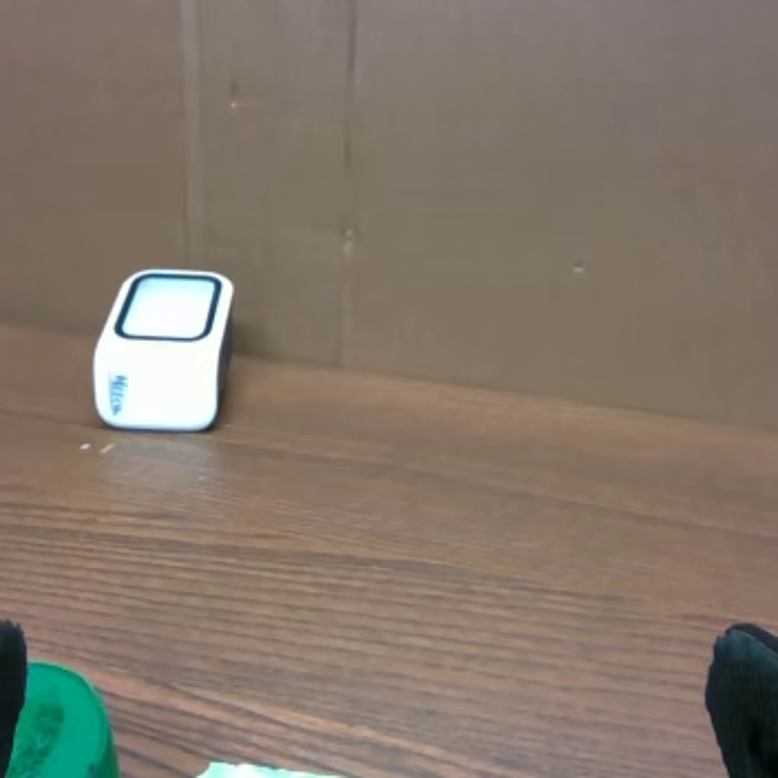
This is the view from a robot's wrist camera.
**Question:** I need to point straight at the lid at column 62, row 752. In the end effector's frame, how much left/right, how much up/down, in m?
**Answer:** left by 0.084, down by 0.099

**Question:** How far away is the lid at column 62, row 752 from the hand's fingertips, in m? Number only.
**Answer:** 0.145

